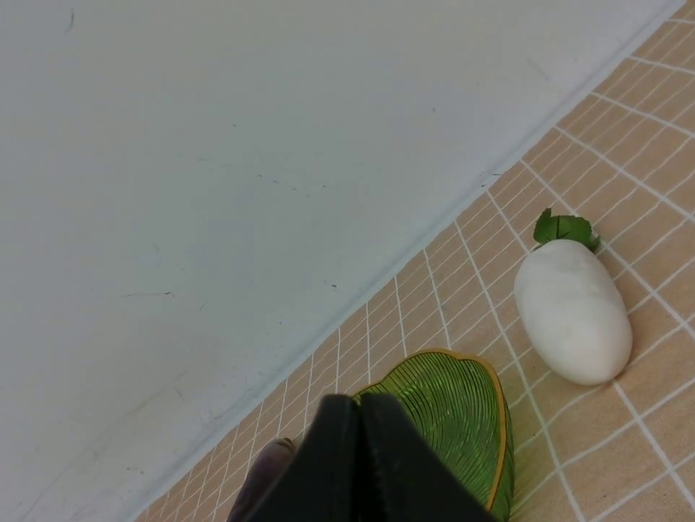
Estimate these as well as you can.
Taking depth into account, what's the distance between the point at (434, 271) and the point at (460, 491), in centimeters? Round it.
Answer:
60
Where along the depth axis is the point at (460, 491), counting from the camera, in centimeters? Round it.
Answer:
8
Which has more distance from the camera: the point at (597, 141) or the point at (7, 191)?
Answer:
point at (7, 191)
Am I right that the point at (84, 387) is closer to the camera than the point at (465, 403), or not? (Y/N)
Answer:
N.
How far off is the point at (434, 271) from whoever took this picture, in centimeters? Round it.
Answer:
68
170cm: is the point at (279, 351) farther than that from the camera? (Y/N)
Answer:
N.
